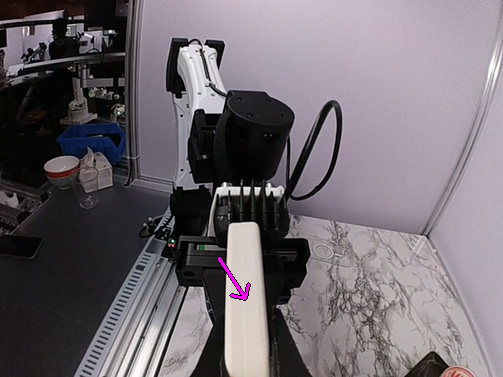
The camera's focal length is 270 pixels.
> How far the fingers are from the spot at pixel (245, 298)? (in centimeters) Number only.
1.9
